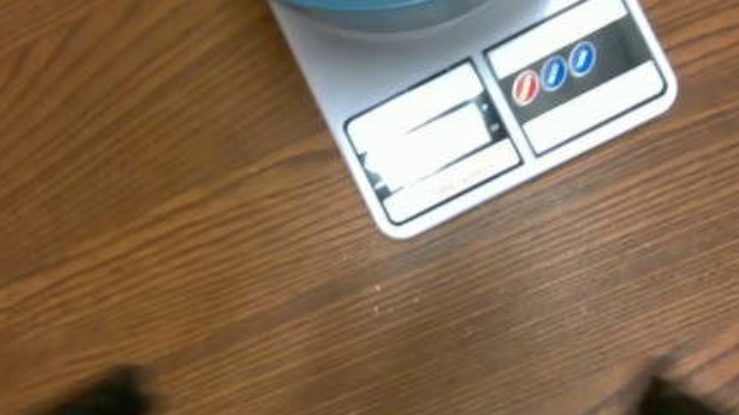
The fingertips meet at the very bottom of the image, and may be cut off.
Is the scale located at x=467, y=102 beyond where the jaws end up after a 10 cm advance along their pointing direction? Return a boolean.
true
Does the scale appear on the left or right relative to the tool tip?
right
